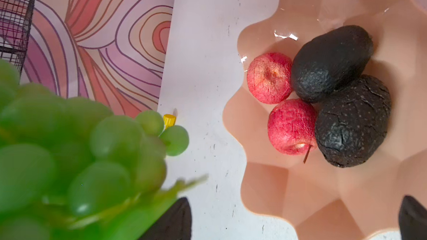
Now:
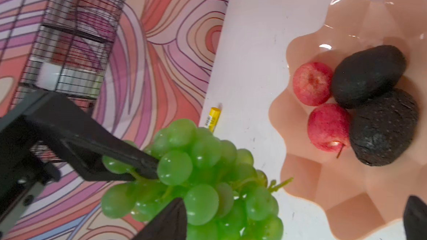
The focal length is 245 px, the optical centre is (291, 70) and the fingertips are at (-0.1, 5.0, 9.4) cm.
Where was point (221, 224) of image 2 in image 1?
out of view
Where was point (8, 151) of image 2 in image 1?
out of view
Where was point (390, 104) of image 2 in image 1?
[359, 95]
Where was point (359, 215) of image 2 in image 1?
[334, 228]
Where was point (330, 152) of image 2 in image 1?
[296, 155]
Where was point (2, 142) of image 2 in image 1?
out of view
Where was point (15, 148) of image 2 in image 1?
out of view
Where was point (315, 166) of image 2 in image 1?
[281, 174]
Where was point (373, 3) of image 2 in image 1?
out of view
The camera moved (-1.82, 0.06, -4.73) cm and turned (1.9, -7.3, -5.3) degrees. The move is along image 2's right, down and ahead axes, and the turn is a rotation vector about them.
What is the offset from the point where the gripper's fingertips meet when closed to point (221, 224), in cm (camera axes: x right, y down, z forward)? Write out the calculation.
Same point in image 1: out of view, so can't triangulate
Depth ≈ 14.1 cm
Right of the camera ≈ -4.0 cm
Down from the camera ≈ 8.3 cm
Offset = (right, down, depth) − fingertips = (-4.0, 8.3, 14.1) − (-0.1, 5.0, 9.4) = (-3.9, 3.3, 4.7) cm
Would the fingertips close on that exact spot? no
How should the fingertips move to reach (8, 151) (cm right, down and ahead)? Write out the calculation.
Same point in image 1: out of view, so can't triangulate
Depth ≈ 13.3 cm
Right of the camera ≈ -15.4 cm
Down from the camera ≈ 4.1 cm
Offset = (right, down, depth) − fingertips = (-15.4, 4.1, 13.3) − (-0.1, 5.0, 9.4) = (-15.3, -0.9, 3.9) cm
Would the fingertips close on that exact spot? no
